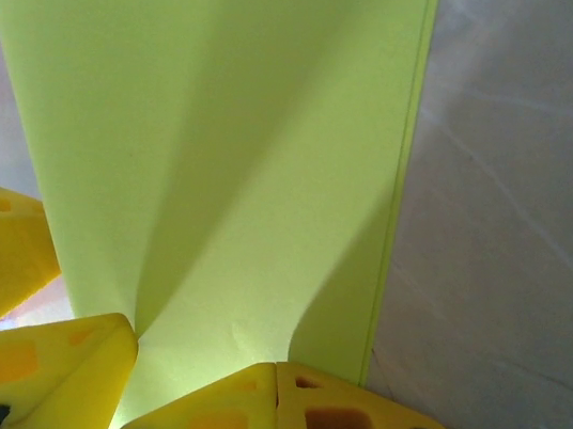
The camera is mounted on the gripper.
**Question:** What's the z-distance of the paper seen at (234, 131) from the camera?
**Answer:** about 7.6 centimetres

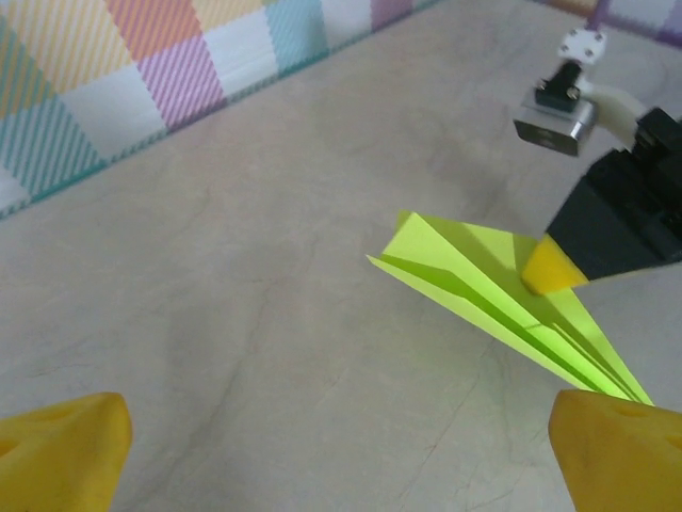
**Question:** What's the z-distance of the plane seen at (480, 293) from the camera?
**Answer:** about 25.1 centimetres

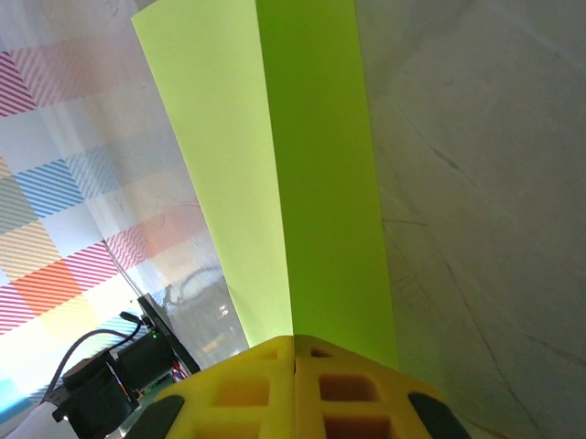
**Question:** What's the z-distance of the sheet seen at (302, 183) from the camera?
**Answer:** about 6.8 centimetres

